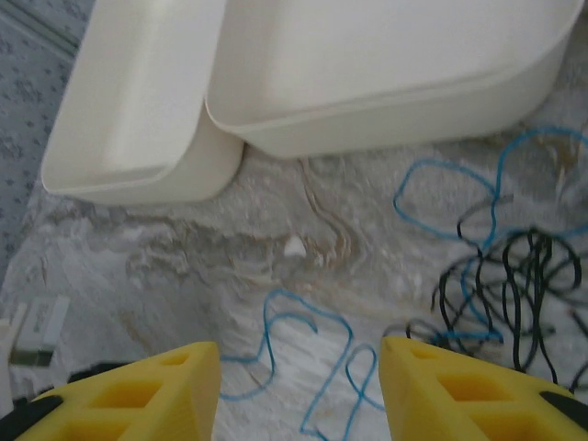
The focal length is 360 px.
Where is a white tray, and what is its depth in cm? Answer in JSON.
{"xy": [315, 77], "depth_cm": 34.2}
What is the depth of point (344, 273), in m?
0.276
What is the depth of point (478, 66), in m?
0.265
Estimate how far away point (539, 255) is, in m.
0.215
